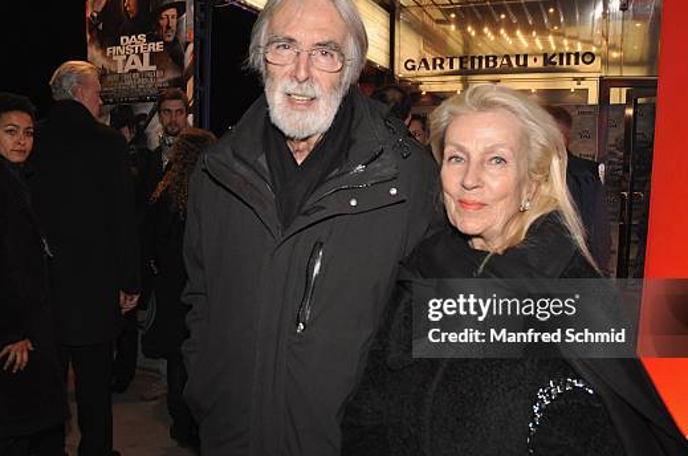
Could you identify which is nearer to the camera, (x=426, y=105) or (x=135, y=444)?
(x=135, y=444)

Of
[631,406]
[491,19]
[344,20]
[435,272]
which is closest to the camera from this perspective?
[631,406]

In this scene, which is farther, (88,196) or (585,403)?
(88,196)

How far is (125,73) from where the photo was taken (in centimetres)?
708

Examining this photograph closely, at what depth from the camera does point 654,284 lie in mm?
2947

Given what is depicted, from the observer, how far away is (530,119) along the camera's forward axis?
62.0 inches

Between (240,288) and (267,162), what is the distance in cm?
40

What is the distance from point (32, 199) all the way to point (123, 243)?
1.70ft

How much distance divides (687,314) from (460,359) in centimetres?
197

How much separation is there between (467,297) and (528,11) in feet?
31.8

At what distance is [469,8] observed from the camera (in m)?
10.2

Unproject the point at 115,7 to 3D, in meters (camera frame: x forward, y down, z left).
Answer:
(7.09, -2.56, 2.65)

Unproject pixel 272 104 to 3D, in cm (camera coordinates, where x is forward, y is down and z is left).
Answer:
(196, -40, 23)

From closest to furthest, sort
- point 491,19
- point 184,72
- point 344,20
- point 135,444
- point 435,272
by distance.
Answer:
point 435,272 < point 344,20 < point 135,444 < point 184,72 < point 491,19

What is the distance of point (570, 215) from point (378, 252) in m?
0.53

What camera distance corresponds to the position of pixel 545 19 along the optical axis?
33.1 ft

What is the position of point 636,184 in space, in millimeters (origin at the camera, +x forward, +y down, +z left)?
(8026, -563, -3828)

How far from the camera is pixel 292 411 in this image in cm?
171

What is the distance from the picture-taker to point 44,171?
3.25 m

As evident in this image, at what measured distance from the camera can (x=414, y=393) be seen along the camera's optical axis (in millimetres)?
1514

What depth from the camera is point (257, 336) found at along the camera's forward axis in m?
1.75

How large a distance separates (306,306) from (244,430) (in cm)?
44

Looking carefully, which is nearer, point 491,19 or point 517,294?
point 517,294
